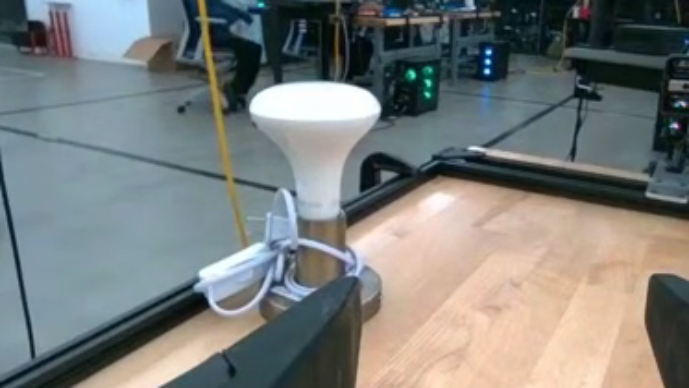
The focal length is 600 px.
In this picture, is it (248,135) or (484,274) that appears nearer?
(484,274)

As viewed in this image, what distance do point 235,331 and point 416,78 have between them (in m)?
4.774

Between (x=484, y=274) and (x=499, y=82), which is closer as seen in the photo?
(x=484, y=274)

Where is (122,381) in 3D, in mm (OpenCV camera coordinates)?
(-141, 122, 416)

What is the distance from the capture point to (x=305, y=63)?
5.012 m

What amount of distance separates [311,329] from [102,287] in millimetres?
2424

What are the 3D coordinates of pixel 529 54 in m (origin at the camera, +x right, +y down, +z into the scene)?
(1.855, -1.408, 5.804)

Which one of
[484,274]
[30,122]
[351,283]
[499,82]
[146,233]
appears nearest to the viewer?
[351,283]

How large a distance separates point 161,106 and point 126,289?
3.179 m

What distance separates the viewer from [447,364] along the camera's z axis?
414 mm

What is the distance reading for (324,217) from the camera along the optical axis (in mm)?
463

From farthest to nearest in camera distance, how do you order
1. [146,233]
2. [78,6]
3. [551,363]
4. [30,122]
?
[78,6], [30,122], [146,233], [551,363]

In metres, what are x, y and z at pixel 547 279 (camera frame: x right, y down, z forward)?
(0.187, 0.079, 0.530)

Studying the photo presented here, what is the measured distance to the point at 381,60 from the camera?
4.878 m

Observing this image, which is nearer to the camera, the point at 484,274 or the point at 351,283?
the point at 351,283

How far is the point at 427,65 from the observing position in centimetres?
508.2

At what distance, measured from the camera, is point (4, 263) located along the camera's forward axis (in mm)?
2547

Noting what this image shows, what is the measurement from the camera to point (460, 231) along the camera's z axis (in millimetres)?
639

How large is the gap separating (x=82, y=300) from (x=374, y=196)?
1.834 m

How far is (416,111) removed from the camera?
202.01 inches

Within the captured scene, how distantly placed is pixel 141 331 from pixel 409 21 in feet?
15.575

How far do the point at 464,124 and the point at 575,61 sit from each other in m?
3.290

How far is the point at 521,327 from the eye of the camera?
0.456m
